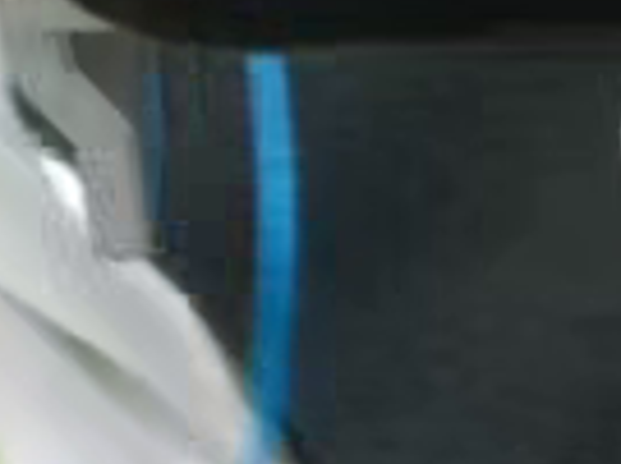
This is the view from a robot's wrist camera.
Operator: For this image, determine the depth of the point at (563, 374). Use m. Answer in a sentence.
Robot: That's 0.811 meters.
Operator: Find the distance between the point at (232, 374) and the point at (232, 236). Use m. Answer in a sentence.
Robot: That's roughly 0.097 meters.
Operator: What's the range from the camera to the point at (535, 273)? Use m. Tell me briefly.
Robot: 0.883 meters, roughly.
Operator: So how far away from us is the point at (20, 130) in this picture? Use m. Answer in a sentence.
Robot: The point at (20, 130) sits about 0.954 meters away.
